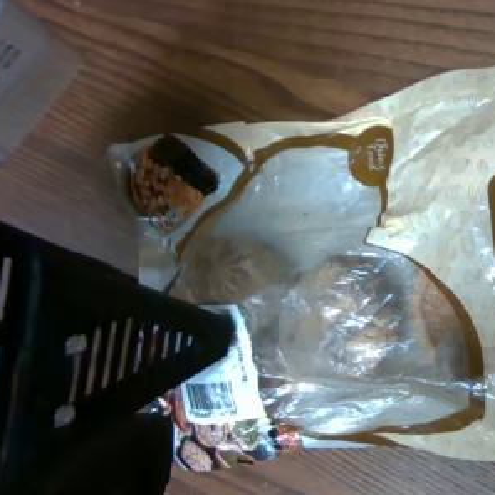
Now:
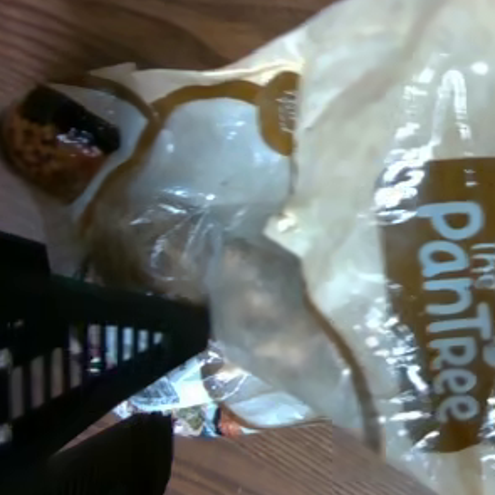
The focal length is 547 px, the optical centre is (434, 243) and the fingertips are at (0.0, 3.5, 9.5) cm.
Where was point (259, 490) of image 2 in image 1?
[285, 483]
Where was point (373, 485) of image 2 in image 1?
[400, 472]
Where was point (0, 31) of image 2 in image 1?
[91, 66]
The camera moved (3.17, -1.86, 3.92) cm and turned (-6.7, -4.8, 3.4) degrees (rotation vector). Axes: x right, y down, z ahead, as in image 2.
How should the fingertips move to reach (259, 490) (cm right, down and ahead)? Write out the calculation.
Same point in image 1: (285, 483)
Lens distortion: small
Without the rotation = (285, 483) rotated by (6.7, 4.8, -3.4) degrees = (350, 413)
Parallax in x = 350 - 259 = 91 px
Pixels from centre = 350 - 434 = -84 px
Depth = (focal length · move right - pixels from centre · move ahead) / parallax = (547 · 3.17 - (-84) · 3.92) / 91 = (1733.99 - (-329.28)) / 91 = 2063.27 / 91 = 22.7 cm
Right of the camera = (x - centre x) · depth / focal length = (259 - 434) · 22.7 / 547 = -7.3 cm
Down from the camera = (y - centre y) · depth / focal length = (490 - 243) · 22.7 / 547 = 10.3 cm
From the fingertips = (right, down, depth) - fingertips = (-7.3, 10.3, 22.7) - (0.0, 3.5, 9.5) = (-7.3, 6.8, 13.2) cm
Is that point where the fingertips would close? no
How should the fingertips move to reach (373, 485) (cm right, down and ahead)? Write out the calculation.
Same point in image 1: (400, 472)
Lens distortion: small
Without the rotation = (400, 472) rotated by (6.7, 4.8, -3.4) degrees = (458, 400)
Parallax in x = 458 - 373 = 85 px
Pixels from centre = 458 - 434 = 24 px
Depth = (focal length · move right - pixels from centre · move ahead) / parallax = (547 · 3.17 - 24 · 3.92) / 85 = (1733.99 - 94.08) / 85 = 1639.91 / 85 = 19.3 cm
Right of the camera = (x - centre x) · depth / focal length = (373 - 434) · 19.3 / 547 = -2.2 cm
Down from the camera = (y - centre y) · depth / focal length = (485 - 243) · 19.3 / 547 = 8.5 cm
From the fingertips = (right, down, depth) - fingertips = (-2.2, 8.5, 19.3) - (0.0, 3.5, 9.5) = (-2.2, 5.0, 9.8) cm
Is that point where the fingertips would close? no
